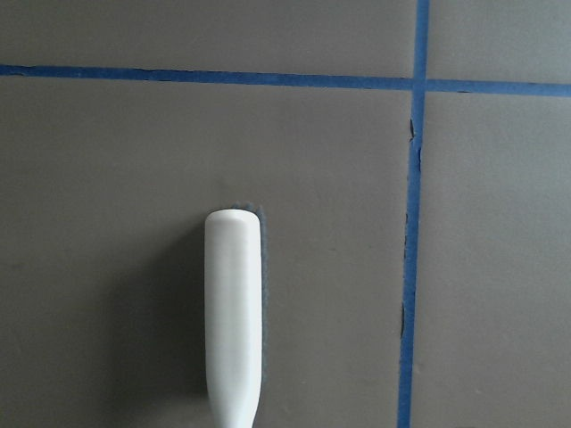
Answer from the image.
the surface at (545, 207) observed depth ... 328 mm
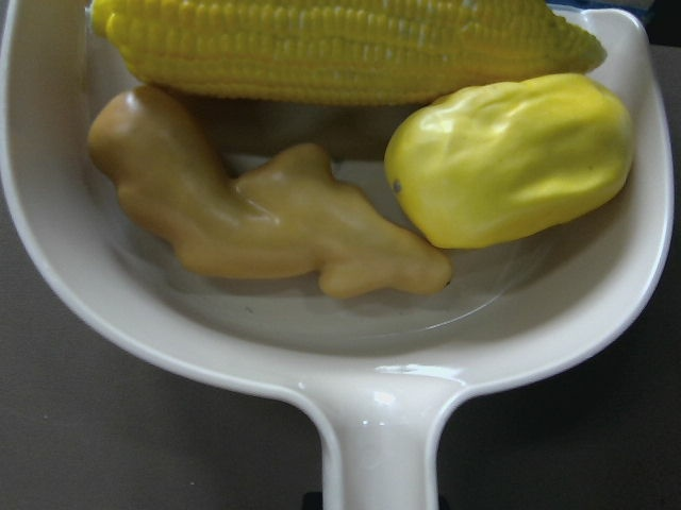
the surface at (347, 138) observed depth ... 202 mm
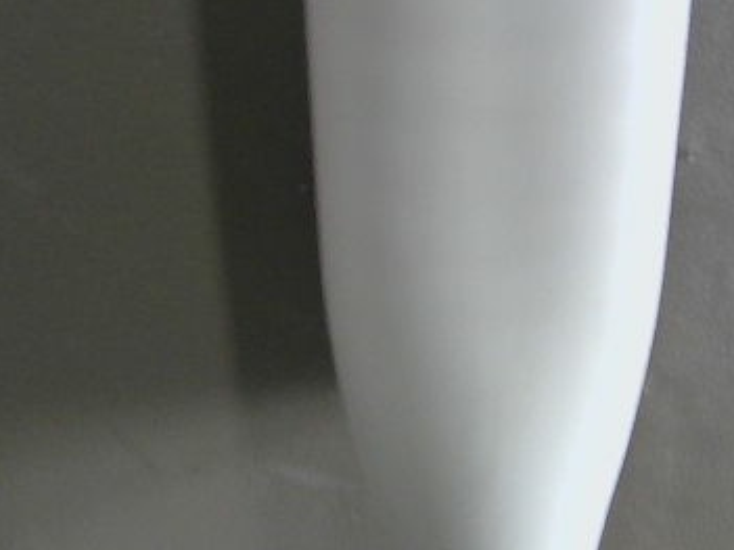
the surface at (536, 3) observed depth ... 96 mm
